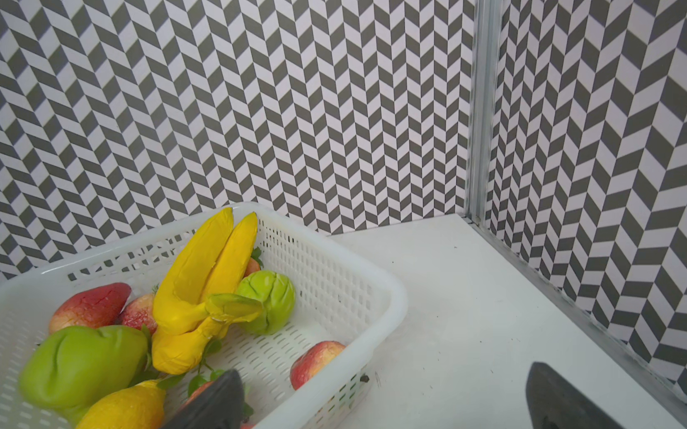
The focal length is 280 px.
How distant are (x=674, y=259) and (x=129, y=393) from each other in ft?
1.567

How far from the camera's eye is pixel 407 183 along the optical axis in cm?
54.2

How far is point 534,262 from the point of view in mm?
407

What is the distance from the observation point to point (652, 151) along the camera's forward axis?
22.7 centimetres

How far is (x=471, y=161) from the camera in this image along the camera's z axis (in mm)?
519

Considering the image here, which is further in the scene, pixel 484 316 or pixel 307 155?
pixel 307 155

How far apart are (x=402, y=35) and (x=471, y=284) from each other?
0.381 m

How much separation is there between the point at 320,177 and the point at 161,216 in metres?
0.294

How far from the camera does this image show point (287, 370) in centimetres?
28.3

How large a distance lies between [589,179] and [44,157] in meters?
0.771

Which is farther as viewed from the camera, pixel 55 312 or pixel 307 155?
pixel 307 155

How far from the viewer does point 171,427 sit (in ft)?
0.230

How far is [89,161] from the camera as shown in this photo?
49.7cm

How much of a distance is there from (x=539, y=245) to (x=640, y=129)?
20.1 centimetres

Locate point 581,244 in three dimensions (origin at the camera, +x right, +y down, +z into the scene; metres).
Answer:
(0.300, 0.035, 0.318)

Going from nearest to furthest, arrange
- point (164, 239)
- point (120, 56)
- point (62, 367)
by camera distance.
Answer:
point (62, 367)
point (164, 239)
point (120, 56)

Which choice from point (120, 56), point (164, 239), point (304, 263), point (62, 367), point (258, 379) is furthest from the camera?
point (120, 56)

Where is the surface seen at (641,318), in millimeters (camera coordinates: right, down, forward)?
(313, 102, 253)

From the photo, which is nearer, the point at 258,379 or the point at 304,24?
the point at 258,379

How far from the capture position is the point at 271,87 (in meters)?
0.473

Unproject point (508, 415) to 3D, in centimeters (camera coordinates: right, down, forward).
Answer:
(14.0, 16.1, 21.5)

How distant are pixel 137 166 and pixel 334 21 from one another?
39.1 cm

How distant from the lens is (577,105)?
303 mm
